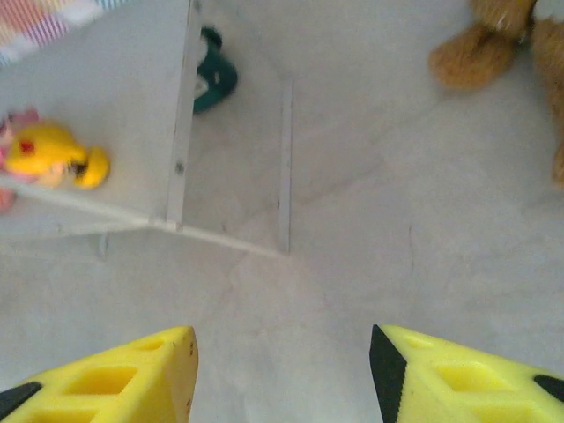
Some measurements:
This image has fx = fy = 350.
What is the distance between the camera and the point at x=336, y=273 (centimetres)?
32.1

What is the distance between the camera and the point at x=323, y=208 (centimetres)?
34.1

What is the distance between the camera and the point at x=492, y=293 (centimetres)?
26.1

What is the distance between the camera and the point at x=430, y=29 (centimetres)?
33.2

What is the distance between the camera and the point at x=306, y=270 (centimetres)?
33.5

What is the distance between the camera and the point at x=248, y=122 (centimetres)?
41.0

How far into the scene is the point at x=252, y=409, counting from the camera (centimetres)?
32.8

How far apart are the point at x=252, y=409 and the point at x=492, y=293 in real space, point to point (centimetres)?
23.6

